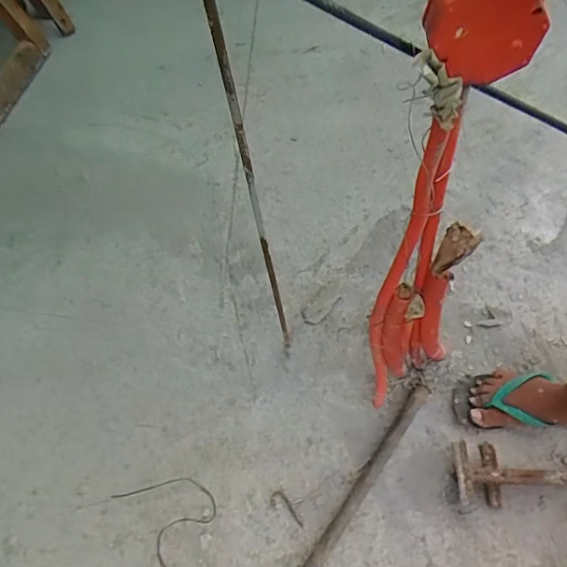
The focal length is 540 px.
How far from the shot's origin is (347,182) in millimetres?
1357

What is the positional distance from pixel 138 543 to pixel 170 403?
0.815ft

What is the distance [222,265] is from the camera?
1275 millimetres

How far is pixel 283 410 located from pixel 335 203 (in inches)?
21.50

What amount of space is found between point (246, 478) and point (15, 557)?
1.331 feet

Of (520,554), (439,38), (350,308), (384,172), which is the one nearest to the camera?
(439,38)

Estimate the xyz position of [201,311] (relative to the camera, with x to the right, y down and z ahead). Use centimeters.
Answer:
(-18.1, 6.2, 119.4)

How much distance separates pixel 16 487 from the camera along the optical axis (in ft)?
3.27

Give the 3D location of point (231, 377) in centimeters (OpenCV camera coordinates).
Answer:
(-10.6, 19.1, 109.4)

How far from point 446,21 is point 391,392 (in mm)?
717

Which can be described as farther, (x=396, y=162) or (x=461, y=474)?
(x=396, y=162)

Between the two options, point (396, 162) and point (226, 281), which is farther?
point (396, 162)

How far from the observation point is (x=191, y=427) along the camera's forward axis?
3.392ft

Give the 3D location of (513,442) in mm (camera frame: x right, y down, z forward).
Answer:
(419, 289, 966)

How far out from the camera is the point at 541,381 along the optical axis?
97.7 cm

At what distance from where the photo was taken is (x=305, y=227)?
1.29 m

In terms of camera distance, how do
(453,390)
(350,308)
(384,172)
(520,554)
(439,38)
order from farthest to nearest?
(384,172) → (350,308) → (453,390) → (520,554) → (439,38)

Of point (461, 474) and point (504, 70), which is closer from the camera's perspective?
point (504, 70)

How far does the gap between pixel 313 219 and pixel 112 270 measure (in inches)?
19.62

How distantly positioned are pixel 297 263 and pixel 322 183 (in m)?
0.26

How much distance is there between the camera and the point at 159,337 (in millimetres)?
1162

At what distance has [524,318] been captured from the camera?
3.627 ft

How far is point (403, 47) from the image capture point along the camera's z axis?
63.1 cm
